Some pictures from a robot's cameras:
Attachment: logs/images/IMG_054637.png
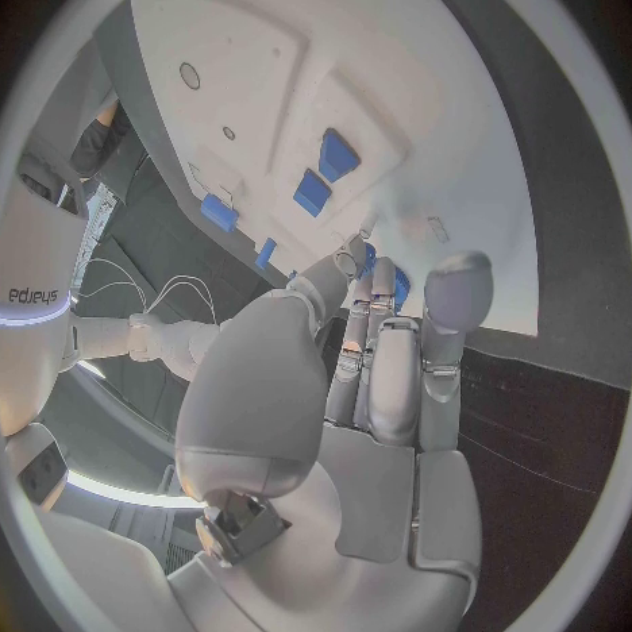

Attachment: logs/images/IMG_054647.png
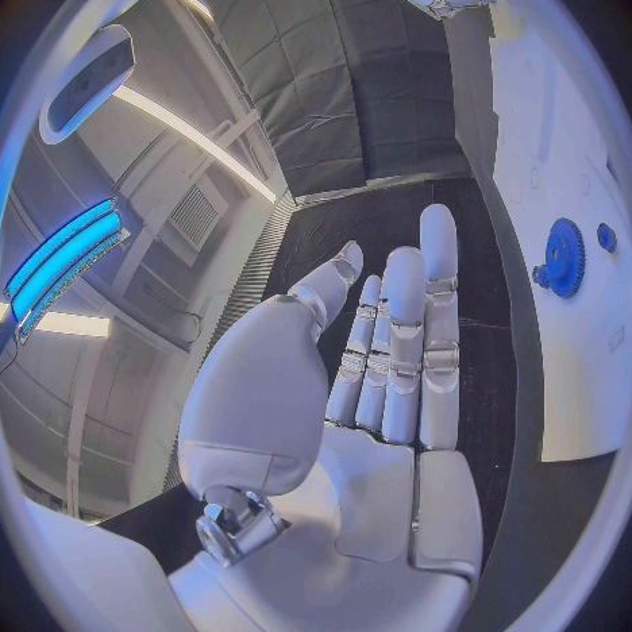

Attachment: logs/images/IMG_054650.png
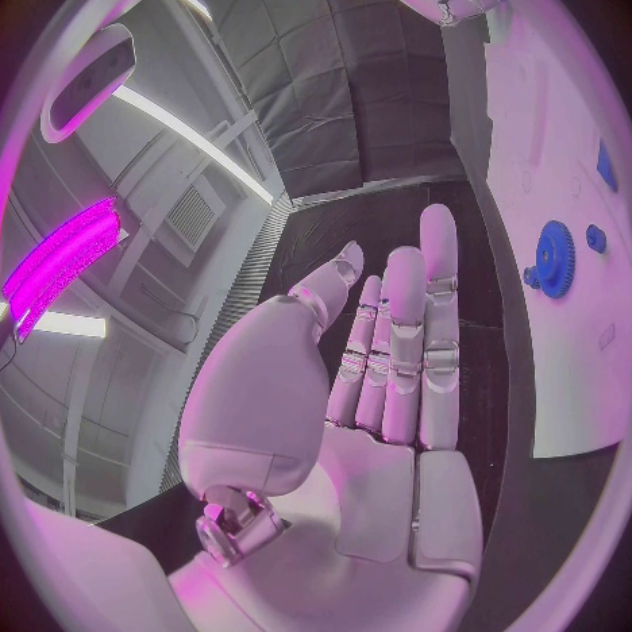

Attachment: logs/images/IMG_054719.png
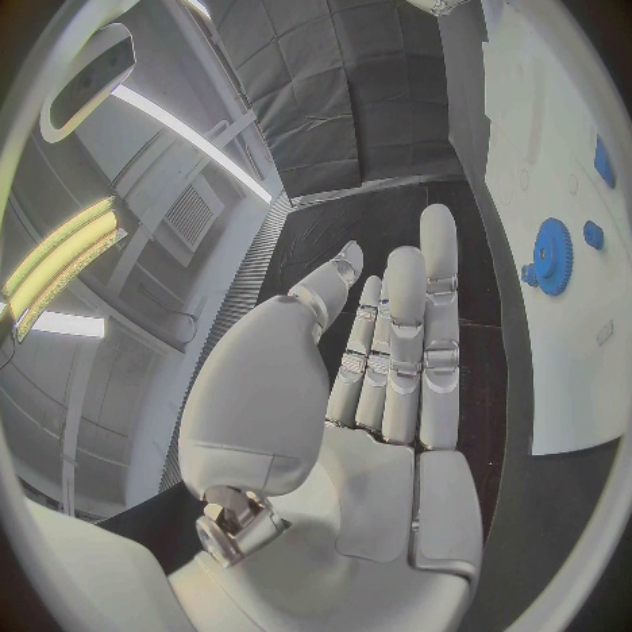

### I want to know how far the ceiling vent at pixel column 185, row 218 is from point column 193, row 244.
244 millimeters

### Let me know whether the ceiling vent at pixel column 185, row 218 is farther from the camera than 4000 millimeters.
No

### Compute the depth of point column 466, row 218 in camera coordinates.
735 millimeters

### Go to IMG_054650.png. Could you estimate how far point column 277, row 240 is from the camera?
1366 millimeters

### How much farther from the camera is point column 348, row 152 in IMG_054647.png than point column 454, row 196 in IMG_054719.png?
217 millimeters

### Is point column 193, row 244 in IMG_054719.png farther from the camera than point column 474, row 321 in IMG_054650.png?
Yes

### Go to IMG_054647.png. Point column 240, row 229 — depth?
1937 millimeters

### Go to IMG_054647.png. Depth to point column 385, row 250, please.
861 millimeters

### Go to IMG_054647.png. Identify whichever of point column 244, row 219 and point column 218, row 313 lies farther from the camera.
Point column 244, row 219

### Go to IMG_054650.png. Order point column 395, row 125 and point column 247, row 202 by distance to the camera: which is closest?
Point column 395, row 125

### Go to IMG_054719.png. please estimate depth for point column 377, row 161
1035 millimeters

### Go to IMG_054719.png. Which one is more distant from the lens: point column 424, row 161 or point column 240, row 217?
Point column 240, row 217

